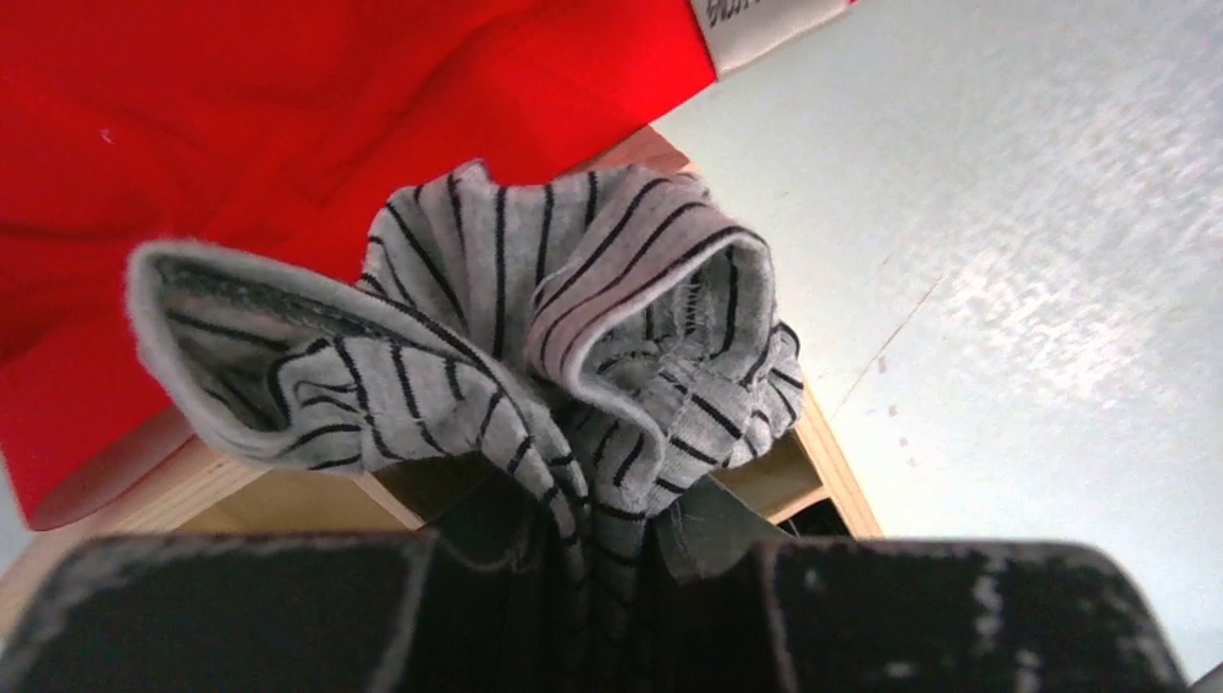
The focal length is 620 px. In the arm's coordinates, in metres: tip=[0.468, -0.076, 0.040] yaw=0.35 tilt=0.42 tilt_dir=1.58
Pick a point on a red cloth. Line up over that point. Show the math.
Red cloth: at (227, 123)
Going straight down, the gripper lands at: (597, 377)
Error right in the picture: about -0.074 m
Error up in the picture: about 0.069 m
Picture right, in the arm's axes = (cos(yaw), sin(yaw)) = (cos(0.35), sin(0.35)) = (0.939, 0.343)
Picture up, in the arm's axes = (-sin(yaw), cos(yaw)) = (-0.343, 0.939)
Move = error right * picture right + error up * picture up = -0.074 * (0.939, 0.343) + 0.069 * (-0.343, 0.939) = (-0.093, 0.039) m
Goal = tip + move = (0.468, -0.076) + (-0.093, 0.039) = (0.375, -0.037) m
Distance to move = sqrt((-0.093)^2 + 0.039^2) = 0.101 m
Lined up before the move (within 0.02 m)? 0.101 >= 0.02, so no
